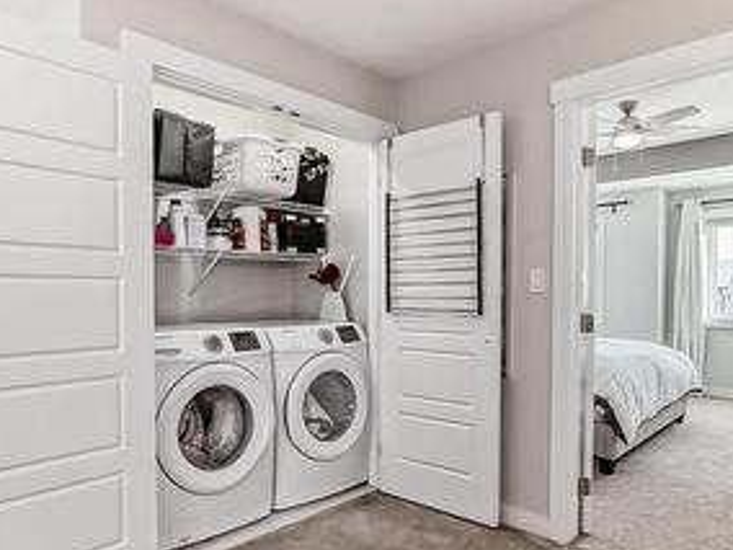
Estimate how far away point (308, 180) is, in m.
3.295
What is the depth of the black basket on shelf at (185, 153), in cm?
261.2
